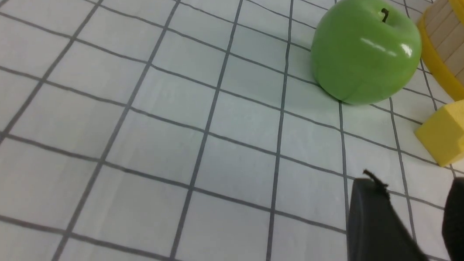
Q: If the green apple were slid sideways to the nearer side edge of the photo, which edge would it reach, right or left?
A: right
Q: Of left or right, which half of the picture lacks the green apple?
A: left
